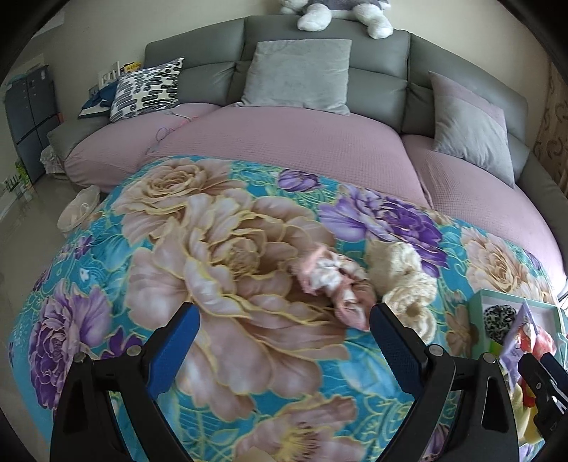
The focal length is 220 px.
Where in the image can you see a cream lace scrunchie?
(408, 284)

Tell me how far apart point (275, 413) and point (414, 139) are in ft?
2.986

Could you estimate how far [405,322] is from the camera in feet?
0.579

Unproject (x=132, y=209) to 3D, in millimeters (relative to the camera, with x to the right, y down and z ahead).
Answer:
(-247, -58, 292)

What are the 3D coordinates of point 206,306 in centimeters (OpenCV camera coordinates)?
(-7.9, 6.4, 21.0)

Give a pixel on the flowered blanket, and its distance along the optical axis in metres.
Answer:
[227,256], 0.249 metres

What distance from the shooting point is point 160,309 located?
0.202 m

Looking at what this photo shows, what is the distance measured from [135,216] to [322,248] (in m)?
0.281

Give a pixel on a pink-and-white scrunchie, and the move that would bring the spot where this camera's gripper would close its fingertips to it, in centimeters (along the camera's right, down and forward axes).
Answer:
(334, 284), offset (4.8, 0.3, 6.7)

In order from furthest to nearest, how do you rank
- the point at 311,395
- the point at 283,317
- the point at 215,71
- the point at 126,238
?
the point at 215,71 > the point at 126,238 > the point at 283,317 > the point at 311,395

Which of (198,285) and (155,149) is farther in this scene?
(155,149)

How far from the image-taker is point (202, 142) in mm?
476

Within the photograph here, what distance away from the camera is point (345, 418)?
143mm

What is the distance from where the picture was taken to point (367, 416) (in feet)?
0.466

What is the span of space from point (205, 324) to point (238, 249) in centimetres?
9.7

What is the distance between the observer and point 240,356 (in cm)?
18.2

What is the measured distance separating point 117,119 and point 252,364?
1214 mm

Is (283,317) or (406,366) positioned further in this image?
(283,317)

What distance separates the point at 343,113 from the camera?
24.67 inches

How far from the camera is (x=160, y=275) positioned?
0.225m
